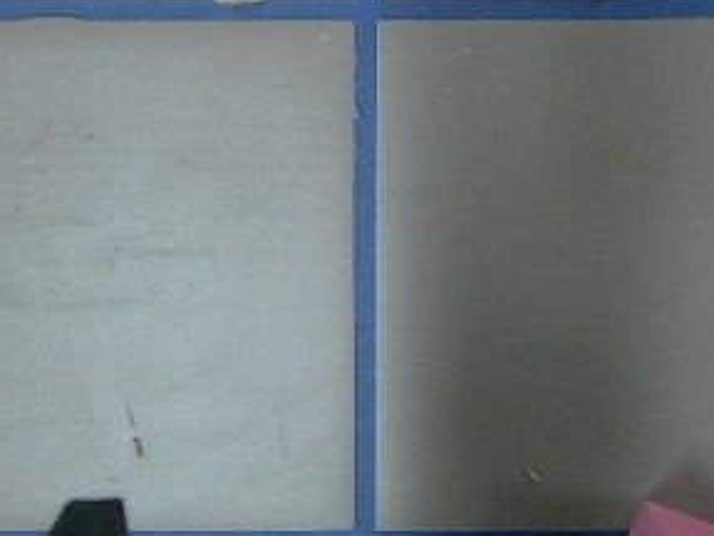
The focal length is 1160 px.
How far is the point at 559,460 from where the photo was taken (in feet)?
1.69

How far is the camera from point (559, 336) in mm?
505

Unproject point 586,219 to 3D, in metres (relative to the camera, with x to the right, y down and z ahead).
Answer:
(0.099, -0.021, 0.496)

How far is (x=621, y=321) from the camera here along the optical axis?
0.50m

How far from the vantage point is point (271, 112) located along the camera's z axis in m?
0.49

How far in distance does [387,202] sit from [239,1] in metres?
0.10

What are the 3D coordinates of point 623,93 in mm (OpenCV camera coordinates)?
(113, -74, 486)

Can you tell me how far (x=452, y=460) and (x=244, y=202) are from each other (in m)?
0.15

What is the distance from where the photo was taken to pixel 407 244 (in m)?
0.50

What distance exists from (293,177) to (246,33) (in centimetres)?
6.4

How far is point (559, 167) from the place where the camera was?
49.3 centimetres

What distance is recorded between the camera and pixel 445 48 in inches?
19.13

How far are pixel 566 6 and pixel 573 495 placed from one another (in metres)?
0.21

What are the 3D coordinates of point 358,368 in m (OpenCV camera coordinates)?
(0.001, 0.044, 0.511)

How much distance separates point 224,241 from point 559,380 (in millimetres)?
158

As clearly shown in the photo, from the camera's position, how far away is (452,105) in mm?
490

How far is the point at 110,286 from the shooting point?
508 mm

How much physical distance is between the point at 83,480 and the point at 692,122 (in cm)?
30.9
